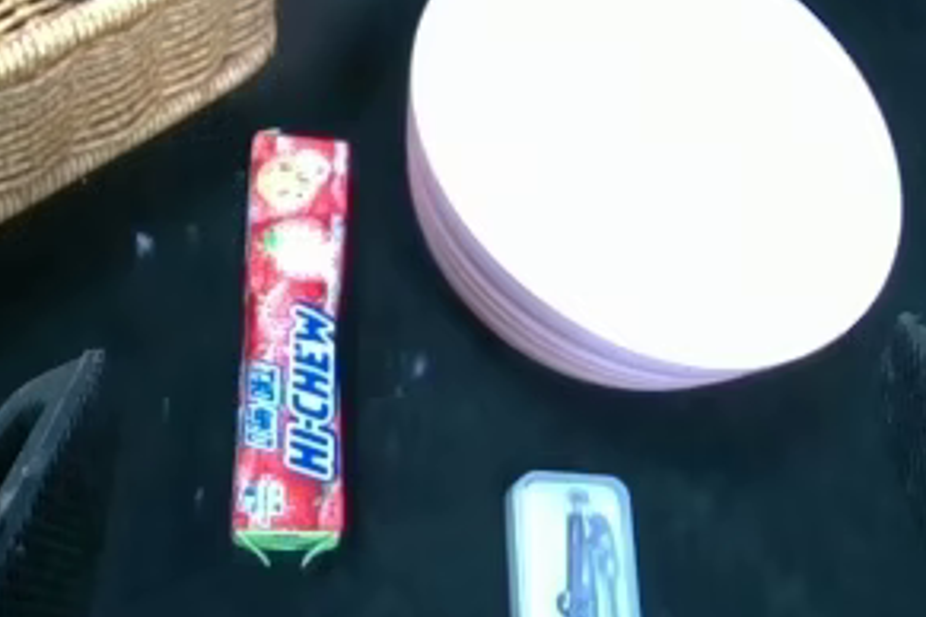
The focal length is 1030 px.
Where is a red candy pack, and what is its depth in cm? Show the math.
Pixel: (297, 208)
Edge pixels: (248, 346), (337, 347)
Size in the image = sqrt((337 - 248)^2 + (347 - 346)^2) = 89 px
Physical size ≈ 2.5 cm
Depth = focal length * physical size / size in the image = 1030 * 2.5 / 89 = 28.9 cm
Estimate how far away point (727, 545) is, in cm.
32.0
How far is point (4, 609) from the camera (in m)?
0.09
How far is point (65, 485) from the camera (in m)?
0.10
